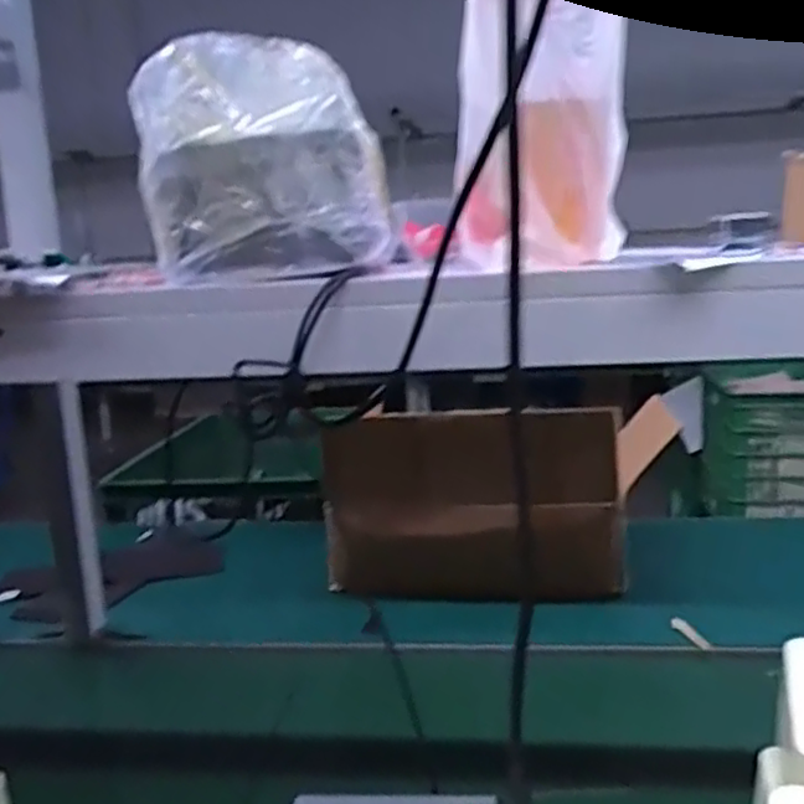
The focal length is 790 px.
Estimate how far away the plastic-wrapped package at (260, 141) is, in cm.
51.8
